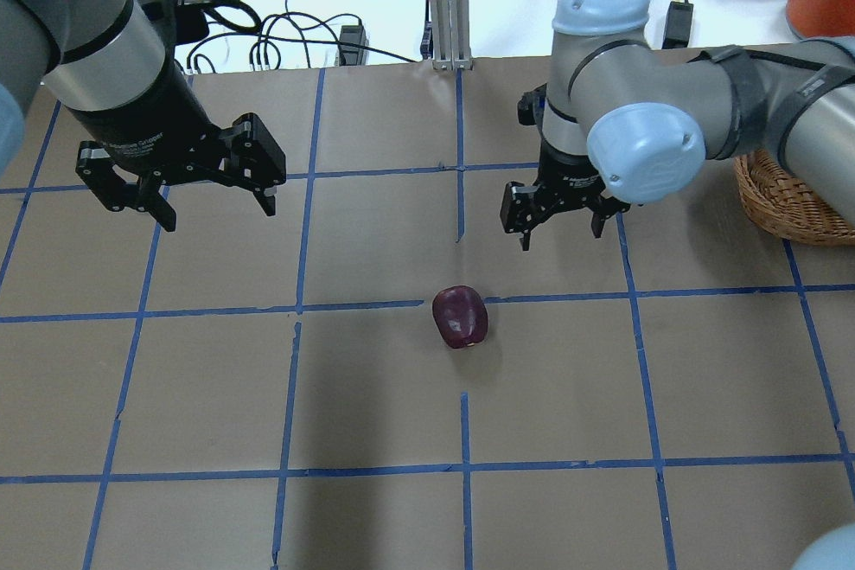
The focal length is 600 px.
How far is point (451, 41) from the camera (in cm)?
101.1
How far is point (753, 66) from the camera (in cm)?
44.7
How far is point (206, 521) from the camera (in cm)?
77.5
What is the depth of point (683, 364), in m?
0.830
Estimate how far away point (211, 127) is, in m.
0.451
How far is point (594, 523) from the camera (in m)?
0.748
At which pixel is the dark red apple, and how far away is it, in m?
(459, 312), 0.802 m
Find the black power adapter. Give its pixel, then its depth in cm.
(677, 33), 115.3 cm
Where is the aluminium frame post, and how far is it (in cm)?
(451, 34), 99.5 cm
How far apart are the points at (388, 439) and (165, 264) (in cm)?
45.6
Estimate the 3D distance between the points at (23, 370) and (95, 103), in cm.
67.5
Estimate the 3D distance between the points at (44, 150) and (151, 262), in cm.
32.8
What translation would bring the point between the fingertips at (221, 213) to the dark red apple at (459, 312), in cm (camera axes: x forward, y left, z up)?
25.4, -22.0, -9.1
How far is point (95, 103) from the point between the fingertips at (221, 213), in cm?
18.1
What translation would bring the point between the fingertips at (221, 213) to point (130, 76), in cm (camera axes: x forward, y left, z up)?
-18.1, -1.3, 5.4
